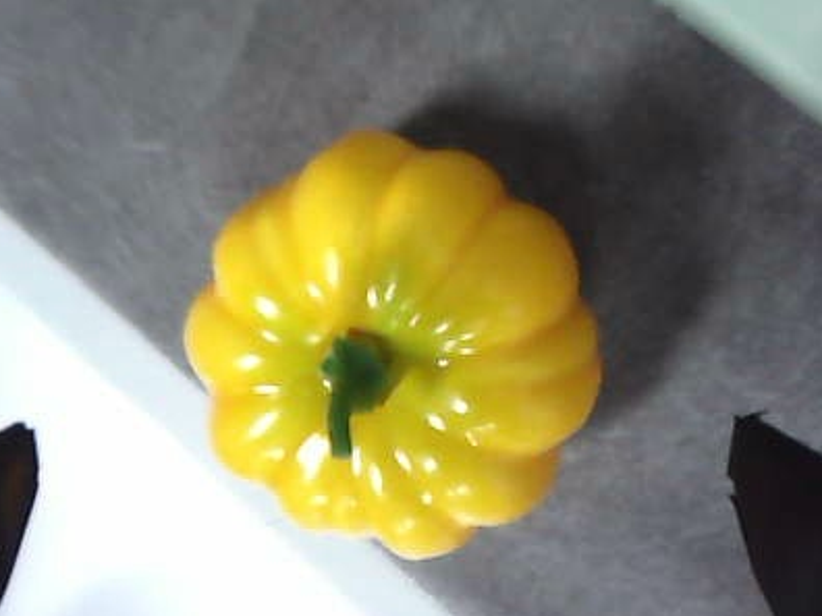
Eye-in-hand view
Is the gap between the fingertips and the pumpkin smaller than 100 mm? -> Yes.
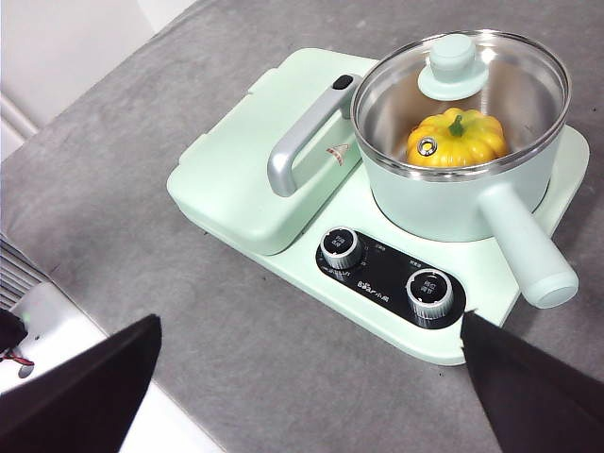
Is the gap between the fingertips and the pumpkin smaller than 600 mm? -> Yes.
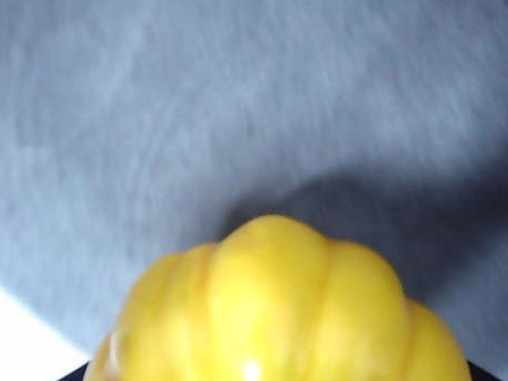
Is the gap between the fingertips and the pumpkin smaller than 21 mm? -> No.
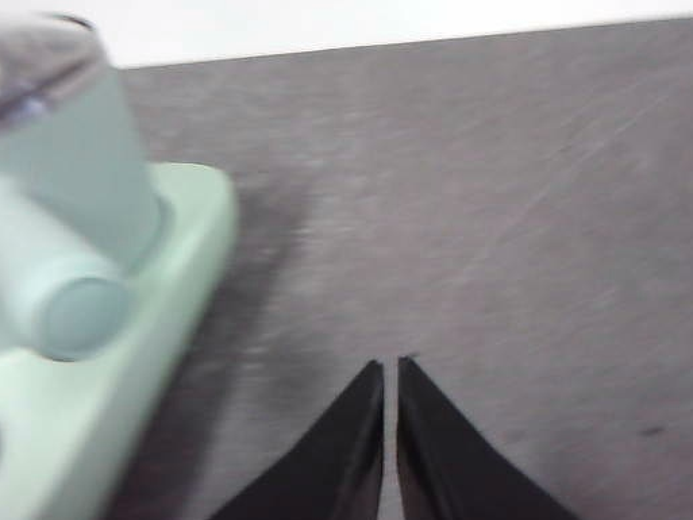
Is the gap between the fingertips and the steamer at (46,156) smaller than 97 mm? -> No.
